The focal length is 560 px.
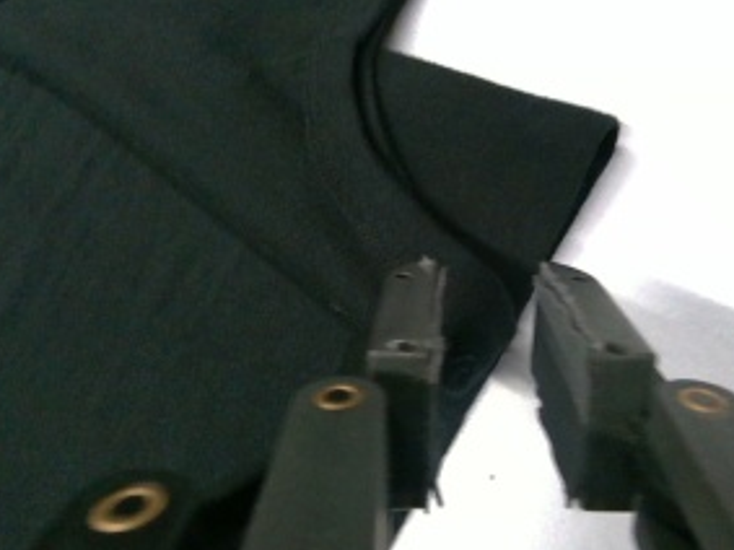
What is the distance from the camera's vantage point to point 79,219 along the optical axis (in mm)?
235

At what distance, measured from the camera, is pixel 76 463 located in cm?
19.3

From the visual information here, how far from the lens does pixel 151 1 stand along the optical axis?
258mm

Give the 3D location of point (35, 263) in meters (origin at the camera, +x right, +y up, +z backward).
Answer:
(-0.133, 0.005, -0.243)

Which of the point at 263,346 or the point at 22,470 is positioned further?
the point at 22,470

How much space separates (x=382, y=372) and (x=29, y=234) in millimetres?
232

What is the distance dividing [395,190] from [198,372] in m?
0.081

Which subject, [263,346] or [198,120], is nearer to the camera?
[263,346]

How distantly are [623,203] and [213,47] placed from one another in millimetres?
169

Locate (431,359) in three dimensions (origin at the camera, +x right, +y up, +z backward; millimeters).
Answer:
(9, -11, -73)

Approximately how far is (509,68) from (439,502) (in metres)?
0.114

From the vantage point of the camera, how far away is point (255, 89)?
0.202 meters

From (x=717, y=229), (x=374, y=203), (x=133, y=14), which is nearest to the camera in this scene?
(x=717, y=229)

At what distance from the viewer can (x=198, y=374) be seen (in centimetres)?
17.3

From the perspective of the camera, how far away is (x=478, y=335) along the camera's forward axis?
0.115m

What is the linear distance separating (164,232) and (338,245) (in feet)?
0.249

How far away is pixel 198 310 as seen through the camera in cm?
18.2

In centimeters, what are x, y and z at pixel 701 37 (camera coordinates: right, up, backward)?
(8.0, 5.7, -12.6)

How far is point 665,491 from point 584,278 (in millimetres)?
41

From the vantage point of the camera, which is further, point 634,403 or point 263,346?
point 263,346

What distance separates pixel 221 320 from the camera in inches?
6.88

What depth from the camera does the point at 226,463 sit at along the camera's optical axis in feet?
0.518

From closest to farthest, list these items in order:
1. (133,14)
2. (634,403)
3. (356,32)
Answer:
(634,403) → (356,32) → (133,14)
